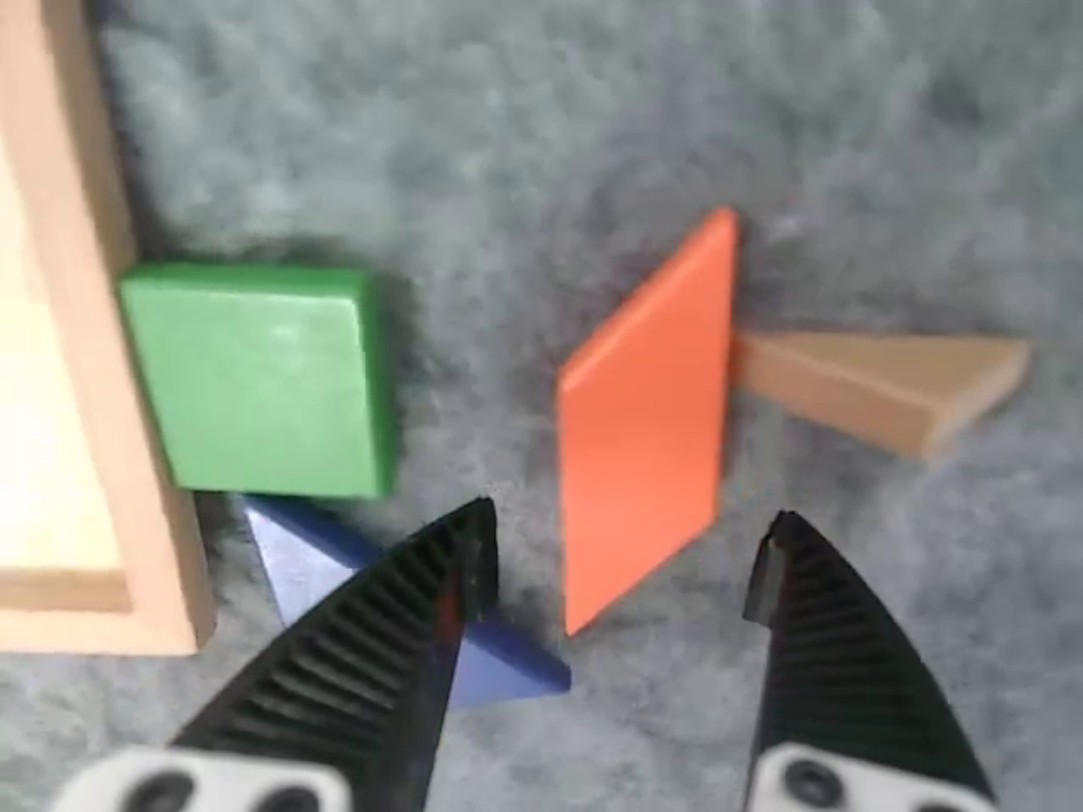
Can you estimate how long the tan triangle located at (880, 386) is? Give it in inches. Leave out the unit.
1.4

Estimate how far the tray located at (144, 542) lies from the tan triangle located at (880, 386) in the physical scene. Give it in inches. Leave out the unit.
4.5

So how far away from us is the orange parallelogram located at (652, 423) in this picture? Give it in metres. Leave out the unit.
0.115

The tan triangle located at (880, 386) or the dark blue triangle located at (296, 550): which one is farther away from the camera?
dark blue triangle

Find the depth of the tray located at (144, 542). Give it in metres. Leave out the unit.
0.126

